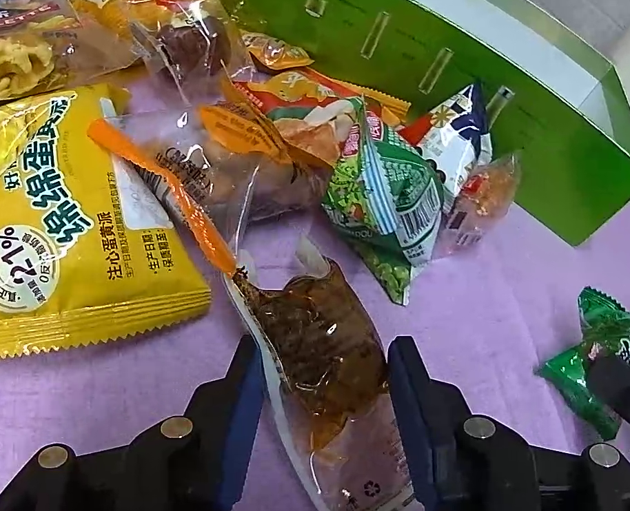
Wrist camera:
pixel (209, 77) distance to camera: 16.9 cm
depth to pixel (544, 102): 17.5 cm
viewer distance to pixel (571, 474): 6.3 cm
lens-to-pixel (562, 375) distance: 15.7 cm
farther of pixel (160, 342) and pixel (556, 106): pixel (556, 106)
